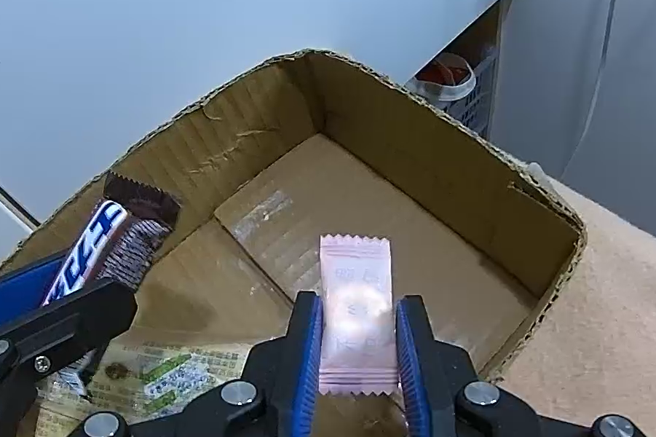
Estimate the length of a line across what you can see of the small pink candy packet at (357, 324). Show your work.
Physical size: about 4.7 cm
Opposite edges: (357, 235), (357, 395)
Size in pixels = 395 - 235 = 160 px
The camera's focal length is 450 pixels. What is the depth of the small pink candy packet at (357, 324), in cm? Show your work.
Distance = focal length * physical size / size in pixels = 450 * 4.7 / 160 = 13.2 cm
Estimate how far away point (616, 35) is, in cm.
51.0
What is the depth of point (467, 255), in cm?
20.1
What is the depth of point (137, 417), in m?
0.143
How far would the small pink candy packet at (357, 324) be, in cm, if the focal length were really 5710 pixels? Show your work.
Distance = focal length * physical size / size in pixels = 5710 * 4.7 / 160 = 167.7 cm
